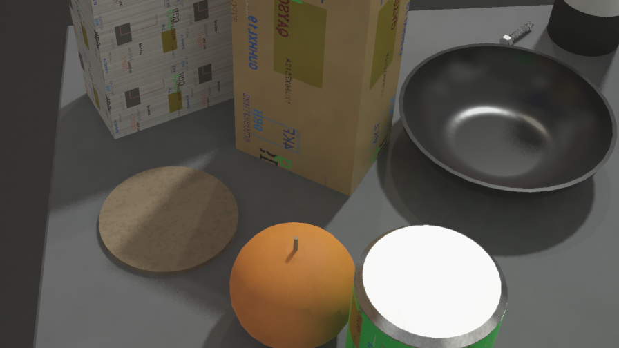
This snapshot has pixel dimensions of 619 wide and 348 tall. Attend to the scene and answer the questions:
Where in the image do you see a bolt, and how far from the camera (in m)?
(516, 34), 0.722 m

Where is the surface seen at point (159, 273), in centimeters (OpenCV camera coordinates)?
(-9.3, 6.2, 55.0)

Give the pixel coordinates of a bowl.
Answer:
[506, 121]

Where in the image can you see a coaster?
(168, 220)

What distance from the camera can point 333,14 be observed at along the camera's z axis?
0.504 m

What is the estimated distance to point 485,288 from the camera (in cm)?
41.8

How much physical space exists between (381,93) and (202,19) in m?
0.133

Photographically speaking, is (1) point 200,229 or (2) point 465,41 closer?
(1) point 200,229

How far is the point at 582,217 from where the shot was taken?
59.7 cm

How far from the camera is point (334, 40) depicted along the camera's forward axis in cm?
51.6

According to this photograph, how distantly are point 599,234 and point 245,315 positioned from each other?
0.253 m

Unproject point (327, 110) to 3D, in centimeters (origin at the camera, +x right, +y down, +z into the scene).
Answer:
(1.1, -4.0, 55.8)

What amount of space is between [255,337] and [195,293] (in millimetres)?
65

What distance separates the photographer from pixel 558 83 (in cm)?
65.5

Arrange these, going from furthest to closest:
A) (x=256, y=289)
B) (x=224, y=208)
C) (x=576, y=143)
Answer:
(x=576, y=143) → (x=224, y=208) → (x=256, y=289)

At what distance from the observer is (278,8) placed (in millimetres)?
521

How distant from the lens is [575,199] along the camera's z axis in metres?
0.608

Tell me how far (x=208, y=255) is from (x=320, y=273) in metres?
0.107

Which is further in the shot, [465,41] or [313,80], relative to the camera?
[465,41]

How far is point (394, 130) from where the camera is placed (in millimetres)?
649
